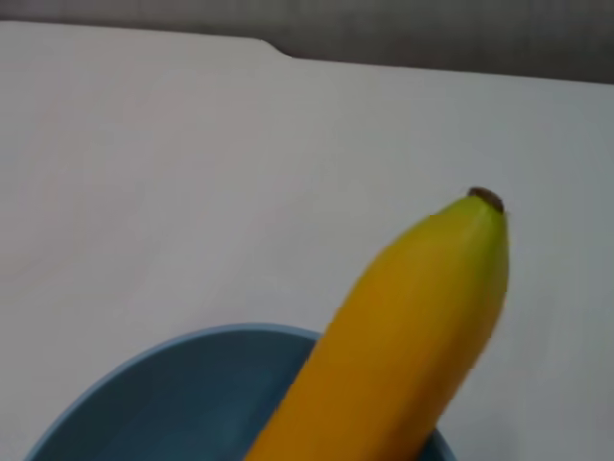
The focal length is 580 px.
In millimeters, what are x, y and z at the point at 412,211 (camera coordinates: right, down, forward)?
(60, -12, 351)

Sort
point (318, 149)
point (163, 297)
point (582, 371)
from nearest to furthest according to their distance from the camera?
point (582, 371) → point (163, 297) → point (318, 149)

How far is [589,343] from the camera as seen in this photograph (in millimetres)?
273

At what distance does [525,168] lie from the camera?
1.168 feet

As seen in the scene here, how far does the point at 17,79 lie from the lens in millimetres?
573

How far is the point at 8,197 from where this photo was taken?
17.49 inches

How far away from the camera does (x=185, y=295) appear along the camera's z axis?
1.124ft

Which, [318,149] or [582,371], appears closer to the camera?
[582,371]

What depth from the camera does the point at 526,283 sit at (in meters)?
0.302

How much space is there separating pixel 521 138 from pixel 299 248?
0.159 meters

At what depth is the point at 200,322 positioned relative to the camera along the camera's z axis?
327 mm

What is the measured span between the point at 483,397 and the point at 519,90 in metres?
0.233

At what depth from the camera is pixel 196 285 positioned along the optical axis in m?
0.346

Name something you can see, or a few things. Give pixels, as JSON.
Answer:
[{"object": "banana", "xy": [412, 327]}, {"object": "bowl", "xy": [183, 393]}]

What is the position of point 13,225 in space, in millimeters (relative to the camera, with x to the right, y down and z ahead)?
(-214, -5, 420)

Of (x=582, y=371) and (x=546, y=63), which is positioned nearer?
(x=582, y=371)

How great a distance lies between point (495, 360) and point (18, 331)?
27.2cm

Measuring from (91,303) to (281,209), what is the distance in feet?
0.423
